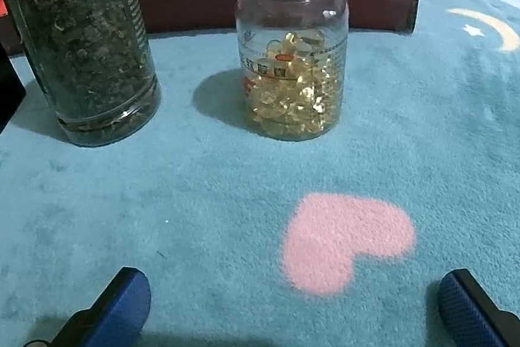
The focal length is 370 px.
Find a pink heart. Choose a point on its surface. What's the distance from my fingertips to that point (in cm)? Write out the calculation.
Where the fingertips would meet: pixel (294, 271), depth ≈ 12.9 cm
Pink heart: pixel (330, 229), depth ≈ 12.6 cm
Ahead = object depth − fingertip depth = 12.6 − 12.9 = -0.3 cm
Right of the fingertips ≈ 1.2 cm
Down from the fingertips ≈ -1.6 cm
Distance = √(ahead² + right² + down²) = √((-0.3)² + 1.2² + (-1.6)²) = 2.0 cm
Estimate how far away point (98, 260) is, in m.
0.118
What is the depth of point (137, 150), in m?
0.154
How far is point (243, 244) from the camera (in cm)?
12.3
